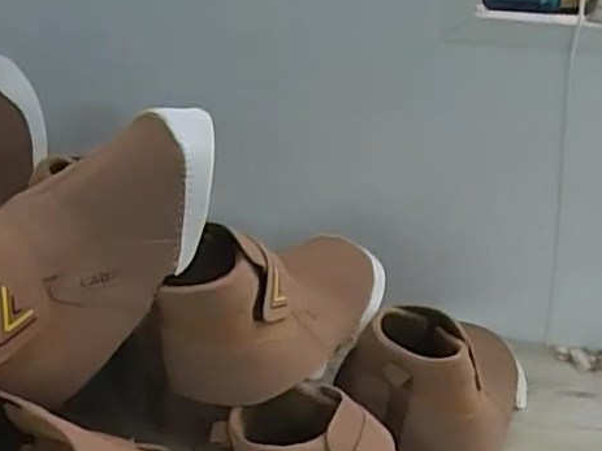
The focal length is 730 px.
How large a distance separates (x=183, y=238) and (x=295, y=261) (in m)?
0.196

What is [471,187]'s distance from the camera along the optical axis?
0.907m

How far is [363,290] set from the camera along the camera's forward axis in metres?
0.678

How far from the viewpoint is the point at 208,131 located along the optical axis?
0.502 metres

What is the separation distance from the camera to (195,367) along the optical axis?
552 mm

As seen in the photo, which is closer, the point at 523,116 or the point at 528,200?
the point at 523,116

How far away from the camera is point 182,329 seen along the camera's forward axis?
1.757 feet

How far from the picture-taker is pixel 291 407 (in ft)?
1.902

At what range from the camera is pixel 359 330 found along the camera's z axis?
0.672 metres

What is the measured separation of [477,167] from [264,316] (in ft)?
1.408

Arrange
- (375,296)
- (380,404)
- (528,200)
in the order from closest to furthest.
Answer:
1. (380,404)
2. (375,296)
3. (528,200)

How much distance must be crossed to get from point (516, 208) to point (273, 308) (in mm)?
446

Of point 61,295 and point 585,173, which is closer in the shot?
point 61,295

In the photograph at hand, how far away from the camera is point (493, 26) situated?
73.7 cm

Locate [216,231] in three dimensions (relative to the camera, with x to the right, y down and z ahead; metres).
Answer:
(-0.068, 0.006, 0.587)

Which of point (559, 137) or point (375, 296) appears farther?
point (559, 137)

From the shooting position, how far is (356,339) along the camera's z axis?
0.662 meters

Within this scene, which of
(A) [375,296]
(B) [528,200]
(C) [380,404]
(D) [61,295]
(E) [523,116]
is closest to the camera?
(D) [61,295]

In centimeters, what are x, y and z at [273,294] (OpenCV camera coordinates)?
(-2.1, 5.5, 56.9)

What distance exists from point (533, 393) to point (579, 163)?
0.868 ft

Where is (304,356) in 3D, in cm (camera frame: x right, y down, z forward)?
(0.3, 10.8, 58.9)

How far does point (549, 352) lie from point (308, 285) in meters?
0.378

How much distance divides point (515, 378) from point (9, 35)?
24.49 inches
